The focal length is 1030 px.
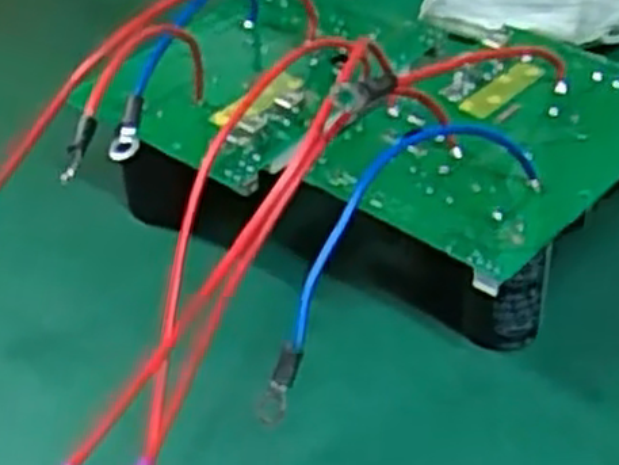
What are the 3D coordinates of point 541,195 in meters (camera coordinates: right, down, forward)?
(0.092, -0.015, 0.408)

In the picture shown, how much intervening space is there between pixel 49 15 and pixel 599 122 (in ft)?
1.240

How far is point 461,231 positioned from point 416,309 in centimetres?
5.5

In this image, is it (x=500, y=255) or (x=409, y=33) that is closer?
(x=500, y=255)

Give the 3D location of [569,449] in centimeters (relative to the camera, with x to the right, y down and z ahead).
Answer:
(9.6, 8.0, 37.4)

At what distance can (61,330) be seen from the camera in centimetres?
43.9

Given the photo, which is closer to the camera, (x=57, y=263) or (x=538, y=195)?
(x=538, y=195)

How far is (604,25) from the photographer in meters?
0.585

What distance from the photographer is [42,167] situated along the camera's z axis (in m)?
0.515

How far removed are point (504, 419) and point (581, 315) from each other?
6.6cm

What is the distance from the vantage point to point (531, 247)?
1.268ft

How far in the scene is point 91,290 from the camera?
45.8cm

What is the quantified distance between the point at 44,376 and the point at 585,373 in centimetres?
21.8

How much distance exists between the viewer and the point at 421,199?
0.418 meters

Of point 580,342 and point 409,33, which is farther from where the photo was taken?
point 409,33

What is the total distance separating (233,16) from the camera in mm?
530

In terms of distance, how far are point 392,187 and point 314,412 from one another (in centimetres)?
9.9

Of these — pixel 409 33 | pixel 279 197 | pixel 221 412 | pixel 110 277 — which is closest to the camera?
pixel 279 197

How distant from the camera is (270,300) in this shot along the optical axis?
1.460 ft

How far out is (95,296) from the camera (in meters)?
0.456

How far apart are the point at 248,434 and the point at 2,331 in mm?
124

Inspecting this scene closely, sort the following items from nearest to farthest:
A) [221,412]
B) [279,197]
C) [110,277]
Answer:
[279,197] → [221,412] → [110,277]

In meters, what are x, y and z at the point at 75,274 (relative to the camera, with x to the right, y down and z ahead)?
(-0.107, 0.019, 0.468)
